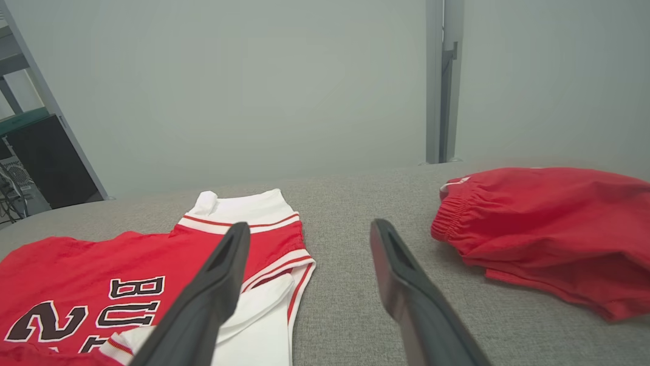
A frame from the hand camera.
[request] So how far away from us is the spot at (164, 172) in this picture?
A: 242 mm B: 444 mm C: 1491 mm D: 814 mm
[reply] D: 814 mm
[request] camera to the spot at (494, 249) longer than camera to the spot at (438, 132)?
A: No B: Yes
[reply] A: No
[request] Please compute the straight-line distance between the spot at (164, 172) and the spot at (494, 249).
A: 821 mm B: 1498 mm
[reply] A: 821 mm
